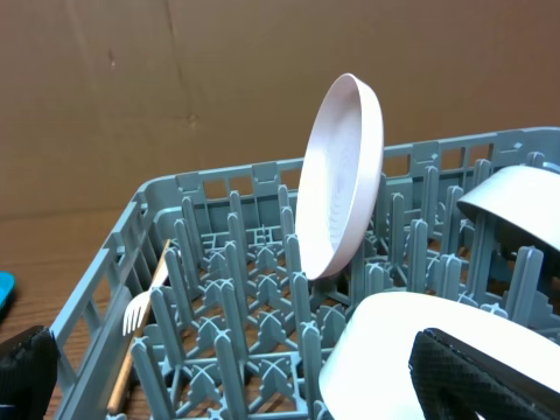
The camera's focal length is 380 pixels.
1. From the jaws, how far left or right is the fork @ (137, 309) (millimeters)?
83 mm to the left
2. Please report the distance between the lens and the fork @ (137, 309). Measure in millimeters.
approximately 320 mm
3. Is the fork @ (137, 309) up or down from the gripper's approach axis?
down
